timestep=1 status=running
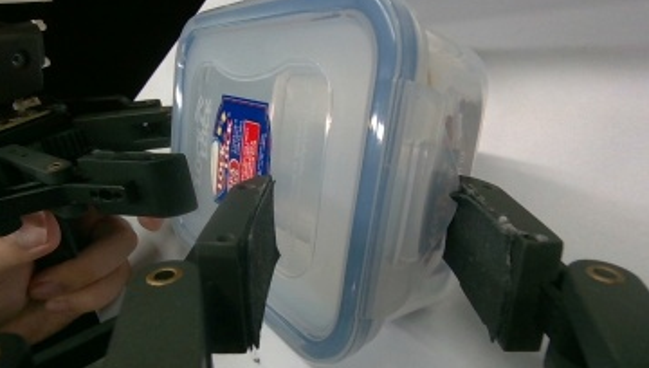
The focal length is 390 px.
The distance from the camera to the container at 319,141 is 9.5 cm.
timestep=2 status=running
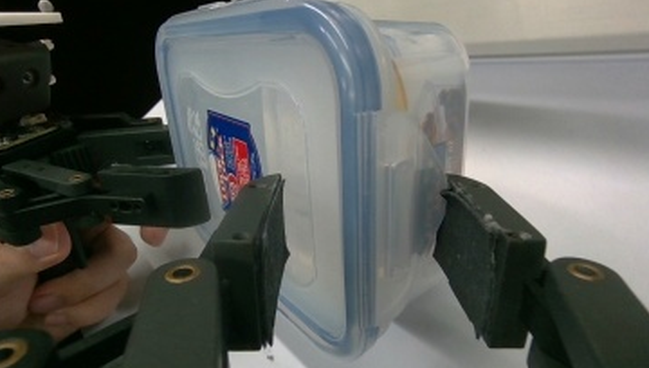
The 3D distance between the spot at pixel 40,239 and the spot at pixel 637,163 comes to 22.8 cm.
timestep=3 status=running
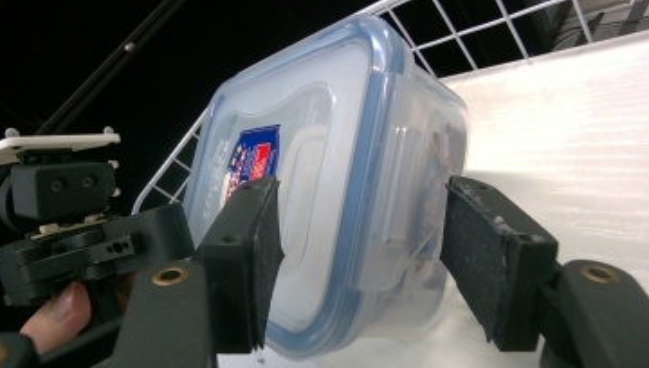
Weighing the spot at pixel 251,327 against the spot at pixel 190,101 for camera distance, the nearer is the spot at pixel 251,327.
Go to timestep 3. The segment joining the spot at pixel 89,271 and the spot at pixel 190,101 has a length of 107.5 cm.
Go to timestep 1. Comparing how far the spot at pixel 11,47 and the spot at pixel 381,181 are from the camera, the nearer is the spot at pixel 381,181.
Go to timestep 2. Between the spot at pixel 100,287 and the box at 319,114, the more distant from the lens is the spot at pixel 100,287.
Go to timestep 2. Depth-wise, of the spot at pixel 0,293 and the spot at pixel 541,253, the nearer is the spot at pixel 541,253.
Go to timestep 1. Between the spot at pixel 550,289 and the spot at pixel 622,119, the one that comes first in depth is the spot at pixel 550,289.
